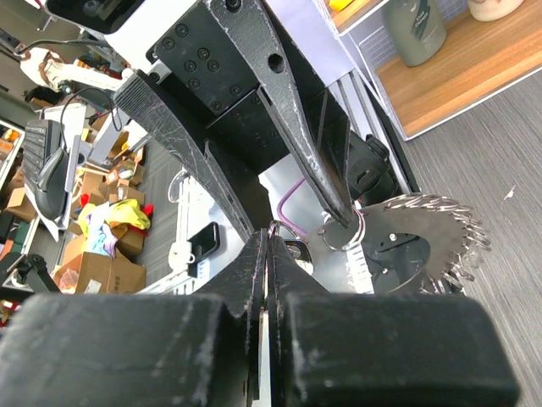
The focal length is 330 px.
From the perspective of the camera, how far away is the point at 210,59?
0.561ft

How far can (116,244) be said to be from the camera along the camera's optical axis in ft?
8.065

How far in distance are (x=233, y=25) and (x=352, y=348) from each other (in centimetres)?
15.2

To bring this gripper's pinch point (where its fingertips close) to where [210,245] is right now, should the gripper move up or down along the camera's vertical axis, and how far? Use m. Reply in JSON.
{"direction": "down", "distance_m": 0.079}

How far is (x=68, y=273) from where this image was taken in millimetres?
2229

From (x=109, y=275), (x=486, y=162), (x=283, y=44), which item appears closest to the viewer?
(x=283, y=44)

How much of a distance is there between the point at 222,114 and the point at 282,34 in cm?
5.5

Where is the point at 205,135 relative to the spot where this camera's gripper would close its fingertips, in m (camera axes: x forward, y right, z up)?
(0.038, -0.035, 0.056)

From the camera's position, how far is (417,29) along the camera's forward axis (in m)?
0.530

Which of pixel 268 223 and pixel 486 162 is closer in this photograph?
pixel 268 223

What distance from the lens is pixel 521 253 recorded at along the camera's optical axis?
1.299 feet

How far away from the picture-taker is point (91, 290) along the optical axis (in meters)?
2.068

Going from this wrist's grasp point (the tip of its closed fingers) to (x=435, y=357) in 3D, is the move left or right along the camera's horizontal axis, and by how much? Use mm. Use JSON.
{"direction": "right", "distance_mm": 18}

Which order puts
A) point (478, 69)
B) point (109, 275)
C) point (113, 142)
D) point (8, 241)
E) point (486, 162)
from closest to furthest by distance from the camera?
point (486, 162) → point (478, 69) → point (113, 142) → point (109, 275) → point (8, 241)

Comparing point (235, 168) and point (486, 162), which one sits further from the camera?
point (486, 162)

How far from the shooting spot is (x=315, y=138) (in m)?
0.162

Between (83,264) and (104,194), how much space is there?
1.024 m

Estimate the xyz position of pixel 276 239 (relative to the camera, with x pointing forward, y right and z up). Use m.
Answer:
(0.137, 0.002, -0.015)

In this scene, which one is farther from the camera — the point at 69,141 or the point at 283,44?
the point at 69,141

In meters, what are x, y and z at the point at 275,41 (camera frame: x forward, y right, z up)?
(0.149, 0.002, 0.072)

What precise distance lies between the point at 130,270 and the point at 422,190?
2.278 m

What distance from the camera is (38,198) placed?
1.487 feet

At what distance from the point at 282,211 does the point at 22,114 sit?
4874 mm

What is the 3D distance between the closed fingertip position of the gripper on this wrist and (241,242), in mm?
576

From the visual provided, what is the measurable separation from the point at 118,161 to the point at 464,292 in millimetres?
3458

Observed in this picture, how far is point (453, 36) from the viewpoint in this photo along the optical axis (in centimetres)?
56.2

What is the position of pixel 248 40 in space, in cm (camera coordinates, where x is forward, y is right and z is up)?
(14.9, -1.1, 7.4)
